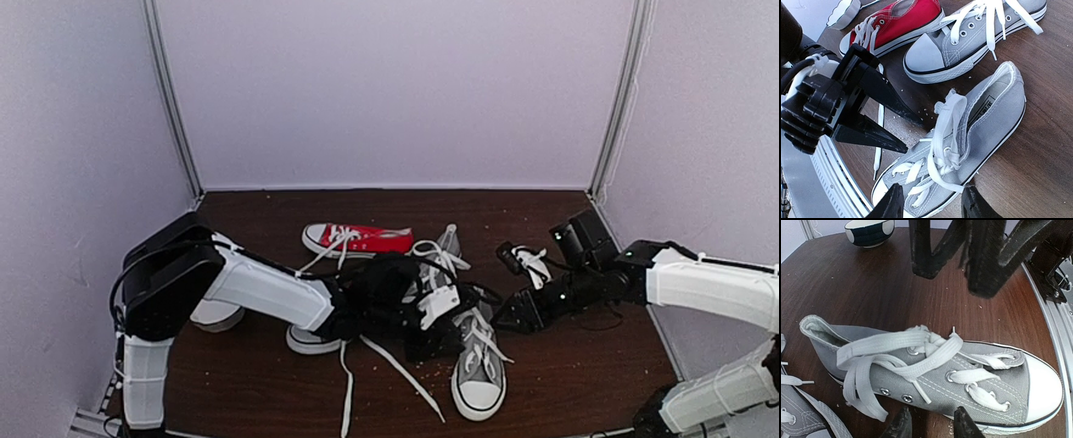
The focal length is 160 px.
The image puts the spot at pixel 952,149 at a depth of 12.5 cm.
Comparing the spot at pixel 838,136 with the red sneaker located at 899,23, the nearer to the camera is the spot at pixel 838,136.
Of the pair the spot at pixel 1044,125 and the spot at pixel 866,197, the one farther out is the spot at pixel 866,197.
